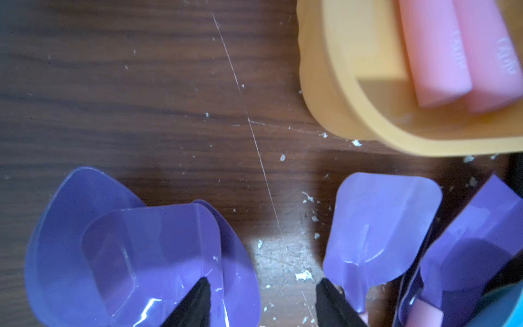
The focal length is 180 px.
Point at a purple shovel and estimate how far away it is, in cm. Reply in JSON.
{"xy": [385, 209], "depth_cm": 13.6}
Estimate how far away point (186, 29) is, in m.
0.12
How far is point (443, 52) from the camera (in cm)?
10.9
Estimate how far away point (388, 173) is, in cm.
14.2
